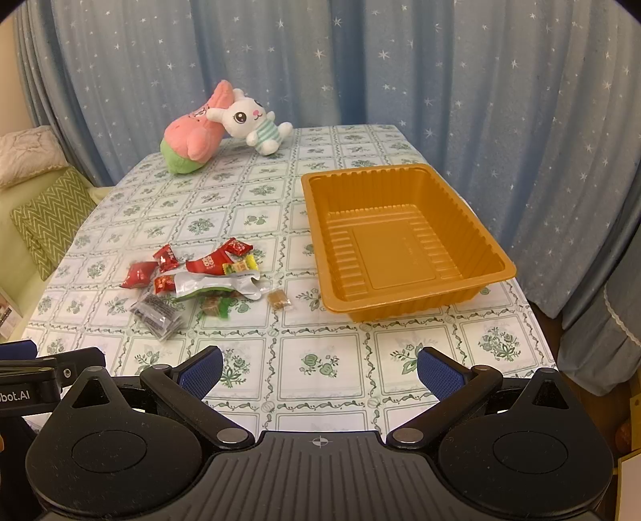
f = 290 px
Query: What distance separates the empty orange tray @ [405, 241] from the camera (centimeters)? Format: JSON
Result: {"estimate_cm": 42.2}
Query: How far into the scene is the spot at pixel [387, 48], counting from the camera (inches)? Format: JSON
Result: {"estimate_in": 25.5}
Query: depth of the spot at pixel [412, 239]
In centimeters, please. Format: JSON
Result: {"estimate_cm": 42.5}
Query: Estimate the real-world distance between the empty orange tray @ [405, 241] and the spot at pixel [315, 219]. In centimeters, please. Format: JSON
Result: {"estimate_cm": 14.3}
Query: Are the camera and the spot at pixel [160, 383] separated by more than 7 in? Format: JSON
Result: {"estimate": false}
